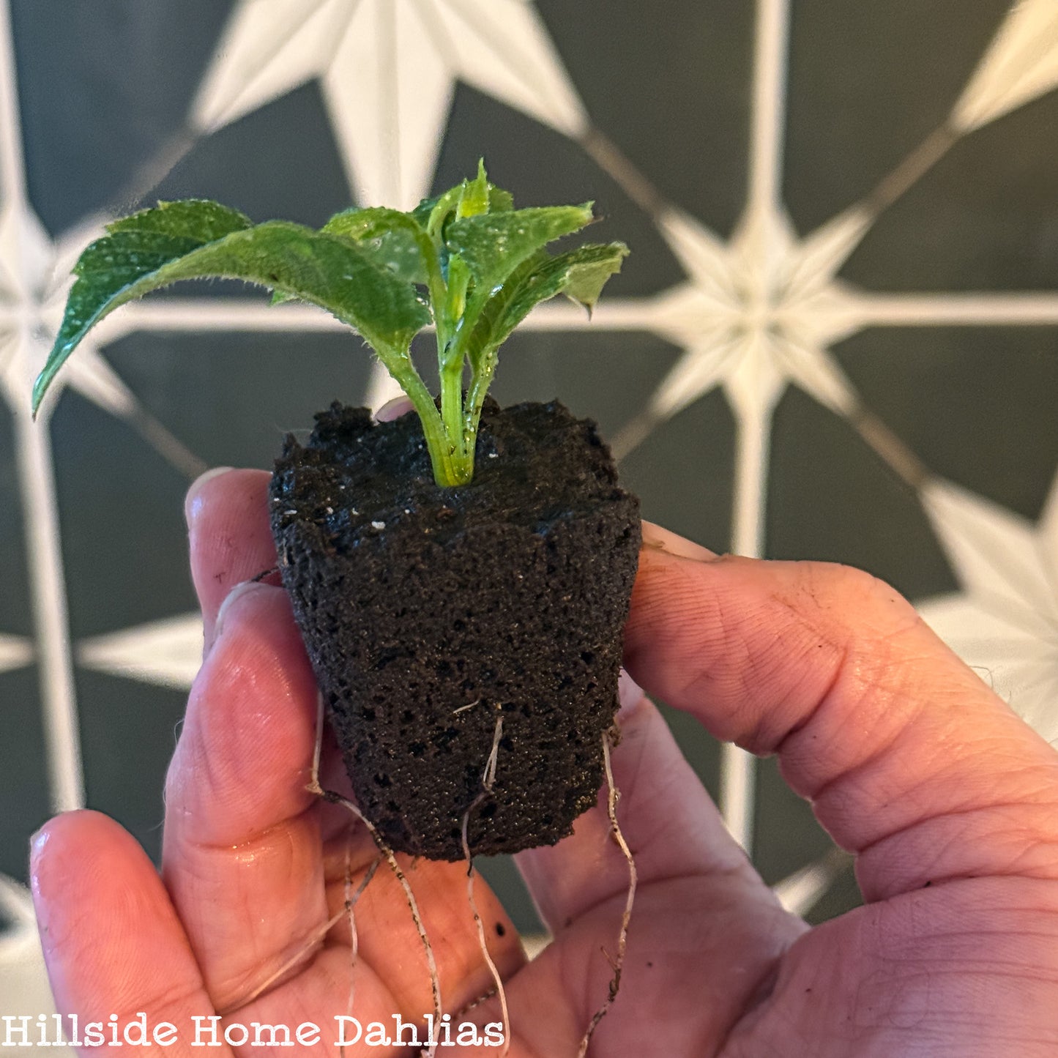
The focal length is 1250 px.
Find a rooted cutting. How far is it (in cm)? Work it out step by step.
Position in the image: (463, 619)
Edge pixels: (408, 416), (501, 851)
Apparent span = √((501 − 408)² + (851 − 416)²) = 445 px
Physical span ≈ 4.8 cm
Distance = focal length × physical span ÷ apparent span = 1250 × 4.8 ÷ 445 = 13.5 cm
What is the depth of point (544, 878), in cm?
17.6
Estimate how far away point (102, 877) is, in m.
0.14
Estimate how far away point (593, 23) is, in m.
0.19
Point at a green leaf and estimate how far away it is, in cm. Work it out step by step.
Position in the image: (233, 256)
Edge pixels: (74, 269), (414, 288)
Apparent span = √((414 − 74)² + (288 − 269)²) = 341 px
Physical span ≈ 3.3 cm
Distance = focal length × physical span ÷ apparent span = 1250 × 3.3 ÷ 341 = 12.1 cm
